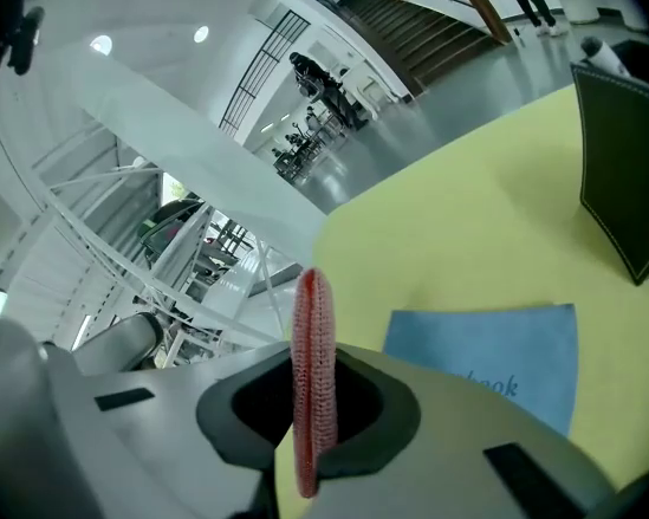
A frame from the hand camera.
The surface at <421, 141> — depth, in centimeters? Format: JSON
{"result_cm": 109.1}
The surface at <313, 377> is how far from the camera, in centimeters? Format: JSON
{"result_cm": 7.4}
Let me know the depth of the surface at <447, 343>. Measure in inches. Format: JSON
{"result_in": 4.5}
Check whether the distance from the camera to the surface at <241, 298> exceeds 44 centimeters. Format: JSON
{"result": true}
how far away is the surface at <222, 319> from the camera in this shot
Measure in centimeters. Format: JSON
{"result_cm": 67.4}
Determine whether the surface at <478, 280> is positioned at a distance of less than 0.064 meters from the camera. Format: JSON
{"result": false}
